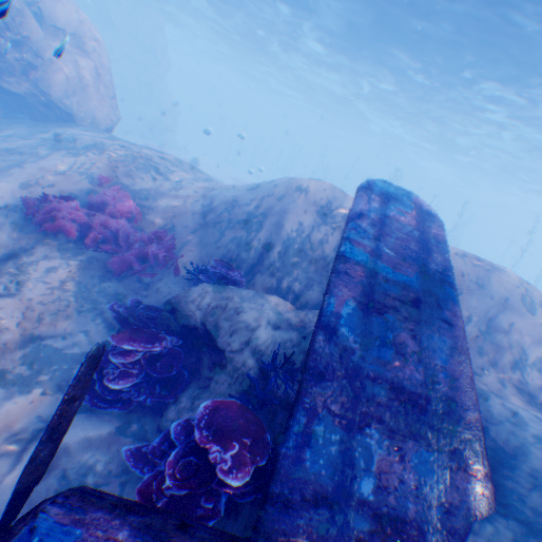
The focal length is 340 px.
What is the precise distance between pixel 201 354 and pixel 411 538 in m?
3.72

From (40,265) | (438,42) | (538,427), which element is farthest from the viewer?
(438,42)

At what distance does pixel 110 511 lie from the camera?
8.48 feet

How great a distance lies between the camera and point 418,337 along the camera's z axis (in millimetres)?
4687

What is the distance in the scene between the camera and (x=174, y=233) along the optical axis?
8.33 meters

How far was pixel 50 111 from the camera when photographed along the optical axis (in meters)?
14.0

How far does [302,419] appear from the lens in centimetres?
380

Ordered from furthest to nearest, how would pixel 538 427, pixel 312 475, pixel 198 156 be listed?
pixel 198 156 → pixel 538 427 → pixel 312 475

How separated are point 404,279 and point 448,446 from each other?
2.36 meters

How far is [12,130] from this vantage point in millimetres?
12891

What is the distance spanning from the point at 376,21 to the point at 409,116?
54.9 ft

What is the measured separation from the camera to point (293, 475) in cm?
350

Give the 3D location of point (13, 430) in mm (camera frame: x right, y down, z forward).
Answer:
(-3067, 1919, 4219)

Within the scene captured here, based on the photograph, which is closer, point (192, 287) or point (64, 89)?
point (192, 287)

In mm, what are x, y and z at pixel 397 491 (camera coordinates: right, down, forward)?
(1387, 2422, 3586)

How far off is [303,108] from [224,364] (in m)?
56.9

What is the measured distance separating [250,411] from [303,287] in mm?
3919

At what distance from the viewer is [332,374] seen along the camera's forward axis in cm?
415

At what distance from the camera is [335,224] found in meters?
8.54

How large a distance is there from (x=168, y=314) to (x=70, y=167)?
6.33 m

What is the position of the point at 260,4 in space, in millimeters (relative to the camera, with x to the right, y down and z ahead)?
(-617, -18642, 23961)

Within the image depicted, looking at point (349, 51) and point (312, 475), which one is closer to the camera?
point (312, 475)
